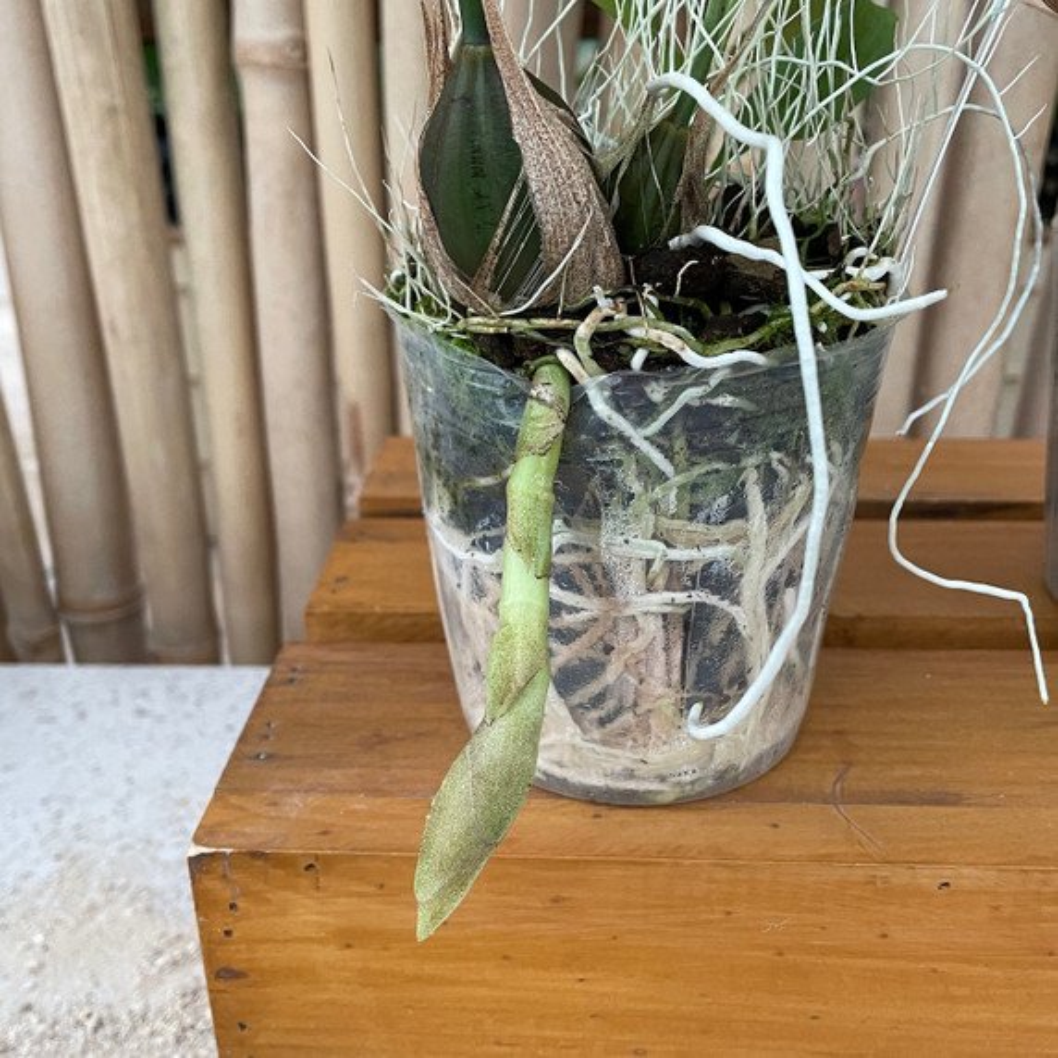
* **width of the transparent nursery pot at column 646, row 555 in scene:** 11 cm
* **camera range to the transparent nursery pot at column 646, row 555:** 45 cm
